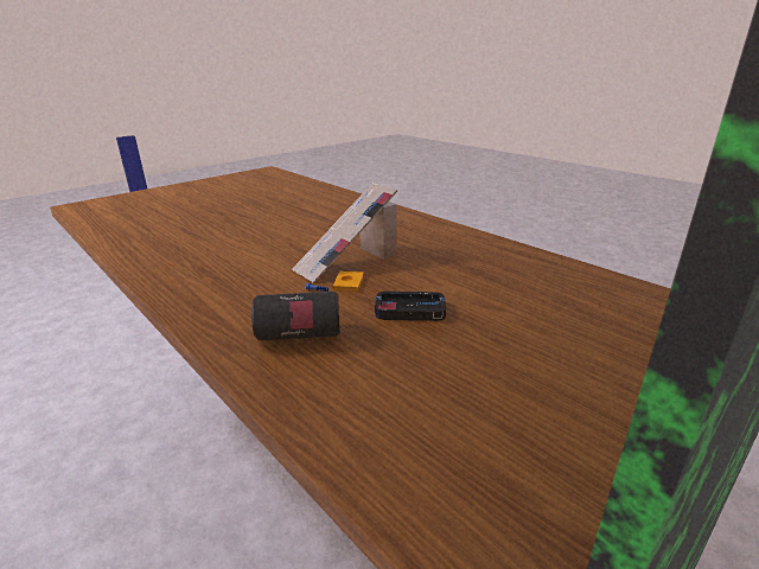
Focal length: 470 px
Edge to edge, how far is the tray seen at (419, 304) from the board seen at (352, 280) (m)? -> 0.05
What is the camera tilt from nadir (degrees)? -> 63
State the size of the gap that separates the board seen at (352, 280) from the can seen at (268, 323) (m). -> 0.10
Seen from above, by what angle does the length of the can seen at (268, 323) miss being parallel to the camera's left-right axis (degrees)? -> 5
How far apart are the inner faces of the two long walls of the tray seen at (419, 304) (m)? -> 0.05
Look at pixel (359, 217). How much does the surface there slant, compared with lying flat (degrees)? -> 33
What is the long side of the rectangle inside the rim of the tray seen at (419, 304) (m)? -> 0.10
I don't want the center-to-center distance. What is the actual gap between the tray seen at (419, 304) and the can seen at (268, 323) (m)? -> 0.06
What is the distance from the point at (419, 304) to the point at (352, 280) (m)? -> 0.14
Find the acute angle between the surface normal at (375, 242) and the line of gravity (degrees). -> 90
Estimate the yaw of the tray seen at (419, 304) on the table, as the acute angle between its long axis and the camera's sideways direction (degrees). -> 4
